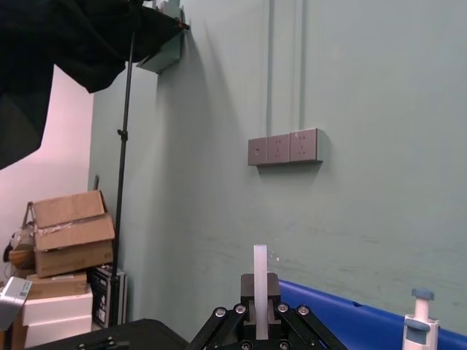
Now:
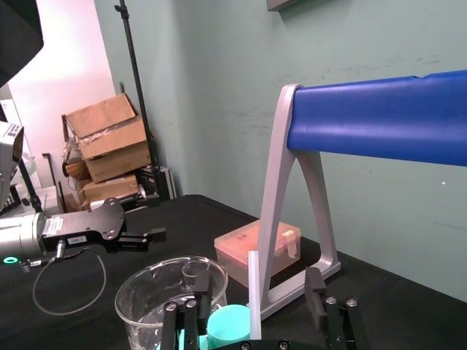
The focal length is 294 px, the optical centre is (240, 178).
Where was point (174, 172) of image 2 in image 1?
[130, 277]
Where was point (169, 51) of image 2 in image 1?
[153, 165]
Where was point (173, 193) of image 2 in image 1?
[123, 300]
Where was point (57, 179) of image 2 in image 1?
out of view
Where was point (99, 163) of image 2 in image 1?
[51, 256]
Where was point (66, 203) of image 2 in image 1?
out of view
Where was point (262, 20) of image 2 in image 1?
[242, 168]
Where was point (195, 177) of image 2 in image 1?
[151, 288]
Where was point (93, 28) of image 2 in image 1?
[85, 124]
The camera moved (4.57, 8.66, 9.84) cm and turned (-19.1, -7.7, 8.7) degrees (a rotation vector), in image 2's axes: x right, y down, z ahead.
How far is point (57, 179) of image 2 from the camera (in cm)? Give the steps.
In image 1: out of view, so can't triangulate
Depth by eye ≈ 232.0 cm
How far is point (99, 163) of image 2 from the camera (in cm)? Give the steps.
In image 1: (51, 256)
Lens distortion: small
Corrected for the turn = (51, 256) rotated by (19.1, 7.7, -8.7) degrees = (114, 176)
Shift in x = 114 - 99 = 15 px
Pixels from centre = 114 - 240 = -126 px
Depth = (focal length · move right - pixels from centre · move ahead) / shift = (294 · 4.57 - (-126) · 9.84) / 15 = (1343.58 - (-1239.84)) / 15 = 2583.42 / 15 = 172.2 cm
